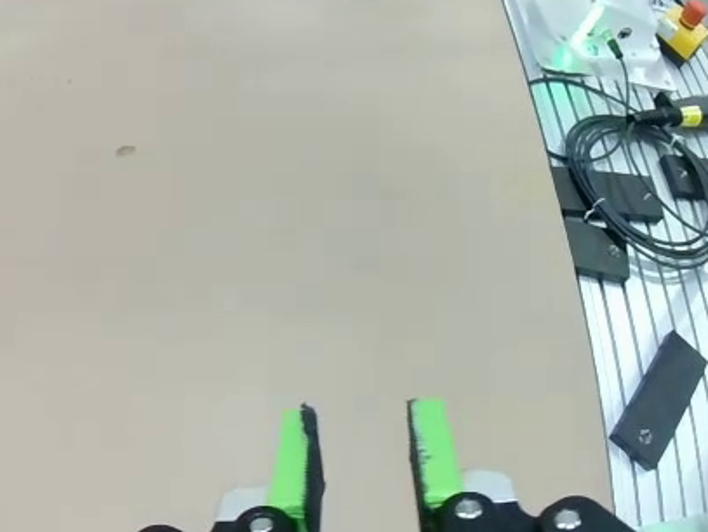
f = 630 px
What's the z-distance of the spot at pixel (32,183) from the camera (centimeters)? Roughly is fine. About 44 cm
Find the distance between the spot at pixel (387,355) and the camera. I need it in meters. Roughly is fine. About 0.42 m
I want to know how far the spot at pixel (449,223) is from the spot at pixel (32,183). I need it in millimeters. About 325 mm
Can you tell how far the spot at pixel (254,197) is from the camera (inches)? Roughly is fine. About 18 in
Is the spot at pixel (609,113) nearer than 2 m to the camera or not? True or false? True
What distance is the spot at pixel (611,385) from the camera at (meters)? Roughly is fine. About 0.61 m
